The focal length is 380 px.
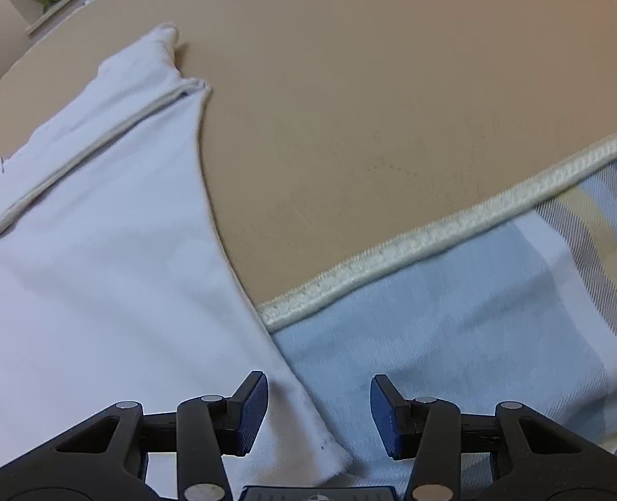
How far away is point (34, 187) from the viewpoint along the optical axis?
33.6cm

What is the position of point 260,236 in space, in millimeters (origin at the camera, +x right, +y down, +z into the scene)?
(-28, -9, 229)

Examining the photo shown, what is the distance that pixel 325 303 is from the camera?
0.20 meters

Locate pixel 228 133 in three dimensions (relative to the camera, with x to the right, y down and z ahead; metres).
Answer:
(-0.062, -0.092, 0.290)

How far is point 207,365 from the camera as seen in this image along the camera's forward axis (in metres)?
0.19

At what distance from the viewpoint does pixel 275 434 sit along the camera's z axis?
0.17m

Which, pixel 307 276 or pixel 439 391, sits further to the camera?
pixel 307 276

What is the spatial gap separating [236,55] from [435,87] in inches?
8.37

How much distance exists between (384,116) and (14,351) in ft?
1.12

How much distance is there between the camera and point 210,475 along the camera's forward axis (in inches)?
2.37

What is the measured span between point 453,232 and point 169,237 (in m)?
0.17

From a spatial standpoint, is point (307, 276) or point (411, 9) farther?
point (411, 9)

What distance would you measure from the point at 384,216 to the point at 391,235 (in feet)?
0.04

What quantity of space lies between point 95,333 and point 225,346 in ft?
0.34

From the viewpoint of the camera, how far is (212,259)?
224mm

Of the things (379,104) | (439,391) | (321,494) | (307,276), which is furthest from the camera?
(379,104)

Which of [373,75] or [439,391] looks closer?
[439,391]

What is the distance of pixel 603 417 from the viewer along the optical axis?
0.458 ft

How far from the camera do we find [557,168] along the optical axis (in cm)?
19.4

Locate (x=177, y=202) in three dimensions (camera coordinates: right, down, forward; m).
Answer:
(-0.090, -0.034, 0.257)

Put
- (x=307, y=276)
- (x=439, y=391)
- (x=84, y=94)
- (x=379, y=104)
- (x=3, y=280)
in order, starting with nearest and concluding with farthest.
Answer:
(x=439, y=391)
(x=307, y=276)
(x=379, y=104)
(x=3, y=280)
(x=84, y=94)

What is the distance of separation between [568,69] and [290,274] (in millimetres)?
266

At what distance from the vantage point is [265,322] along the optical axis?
0.20 meters
